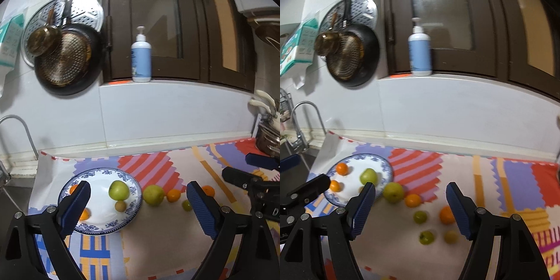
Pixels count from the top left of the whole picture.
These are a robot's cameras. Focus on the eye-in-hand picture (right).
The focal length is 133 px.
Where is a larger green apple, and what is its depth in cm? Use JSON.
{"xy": [393, 192], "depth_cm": 27.5}
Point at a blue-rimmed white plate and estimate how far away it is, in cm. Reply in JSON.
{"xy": [387, 168], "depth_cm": 38.2}
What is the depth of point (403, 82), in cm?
34.9
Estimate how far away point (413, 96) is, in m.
0.366
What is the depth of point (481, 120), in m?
0.345
